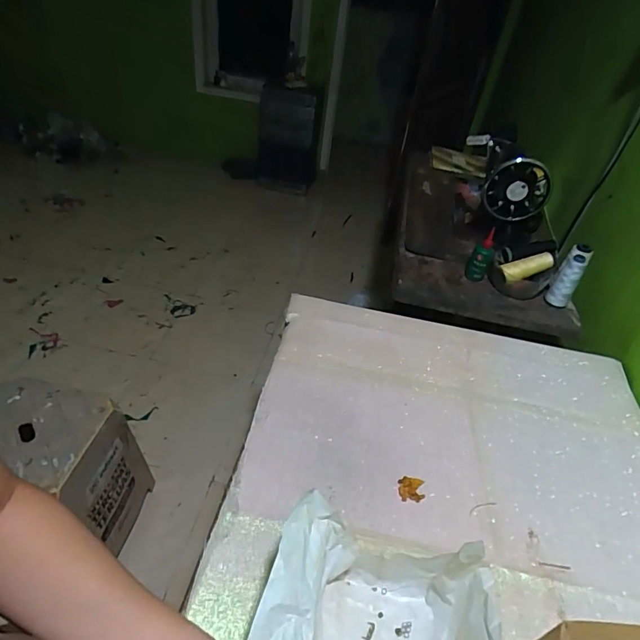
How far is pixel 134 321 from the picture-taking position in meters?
1.732

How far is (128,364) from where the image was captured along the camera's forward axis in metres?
1.583

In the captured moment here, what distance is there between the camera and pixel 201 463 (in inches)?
52.27

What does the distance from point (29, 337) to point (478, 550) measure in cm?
171.8

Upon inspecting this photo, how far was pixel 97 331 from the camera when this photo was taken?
5.453 feet

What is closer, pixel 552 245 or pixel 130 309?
pixel 552 245

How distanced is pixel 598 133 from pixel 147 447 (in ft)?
4.978

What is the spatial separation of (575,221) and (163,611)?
3.482 ft

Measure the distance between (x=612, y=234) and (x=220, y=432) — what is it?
117.6 cm

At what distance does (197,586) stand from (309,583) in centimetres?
14.4

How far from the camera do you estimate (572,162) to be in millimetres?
1203

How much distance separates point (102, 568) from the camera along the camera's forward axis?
31.8 cm

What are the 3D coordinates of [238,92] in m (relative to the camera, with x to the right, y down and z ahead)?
(-0.467, -1.303, 2.555)

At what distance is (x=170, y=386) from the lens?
5.068 ft

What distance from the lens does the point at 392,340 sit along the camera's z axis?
79.7 cm

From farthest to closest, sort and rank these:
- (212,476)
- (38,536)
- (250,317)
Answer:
(250,317)
(212,476)
(38,536)

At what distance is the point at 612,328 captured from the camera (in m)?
0.832

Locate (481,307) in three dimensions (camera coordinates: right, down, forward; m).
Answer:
(0.327, -0.024, 0.901)

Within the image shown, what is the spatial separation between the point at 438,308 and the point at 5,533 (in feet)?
2.500

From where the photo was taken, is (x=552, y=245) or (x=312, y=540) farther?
(x=552, y=245)

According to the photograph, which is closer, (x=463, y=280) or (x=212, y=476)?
(x=463, y=280)

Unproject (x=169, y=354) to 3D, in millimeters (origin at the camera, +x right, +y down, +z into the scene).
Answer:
(-558, 126, 1650)

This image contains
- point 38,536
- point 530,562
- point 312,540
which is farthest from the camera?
point 530,562
